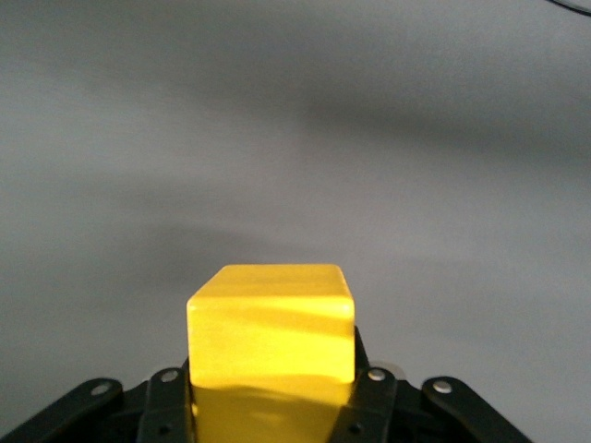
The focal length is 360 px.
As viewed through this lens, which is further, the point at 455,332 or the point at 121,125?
the point at 455,332

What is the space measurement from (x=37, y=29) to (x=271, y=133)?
0.695ft

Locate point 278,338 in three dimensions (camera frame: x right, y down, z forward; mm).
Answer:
(-6, 33, 102)

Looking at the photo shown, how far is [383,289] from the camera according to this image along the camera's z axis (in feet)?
1.143

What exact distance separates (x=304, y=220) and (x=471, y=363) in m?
0.230

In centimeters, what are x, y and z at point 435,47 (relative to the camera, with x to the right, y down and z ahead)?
(11.8, -15.1, 30.6)

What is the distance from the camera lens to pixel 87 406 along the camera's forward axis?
3.90 inches

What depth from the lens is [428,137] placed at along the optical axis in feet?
1.051

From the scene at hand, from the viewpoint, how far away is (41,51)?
0.984 ft

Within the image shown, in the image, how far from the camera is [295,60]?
12.02 inches

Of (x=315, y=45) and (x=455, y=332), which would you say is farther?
(x=455, y=332)

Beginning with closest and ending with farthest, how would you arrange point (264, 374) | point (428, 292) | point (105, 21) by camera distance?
point (264, 374) → point (105, 21) → point (428, 292)

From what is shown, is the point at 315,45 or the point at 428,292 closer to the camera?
the point at 315,45

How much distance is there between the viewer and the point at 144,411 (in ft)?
0.302

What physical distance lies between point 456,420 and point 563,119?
335 millimetres

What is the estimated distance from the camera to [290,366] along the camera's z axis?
0.103m

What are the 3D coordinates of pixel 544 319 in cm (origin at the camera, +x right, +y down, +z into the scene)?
(25.0, 9.8, 35.9)

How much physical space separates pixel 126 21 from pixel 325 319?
31.6cm

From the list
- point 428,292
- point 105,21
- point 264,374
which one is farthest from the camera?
point 428,292

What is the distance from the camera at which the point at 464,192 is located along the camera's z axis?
0.331 metres

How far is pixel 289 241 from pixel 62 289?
225mm

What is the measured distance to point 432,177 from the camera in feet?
1.074

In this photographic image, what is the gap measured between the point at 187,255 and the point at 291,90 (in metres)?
0.178
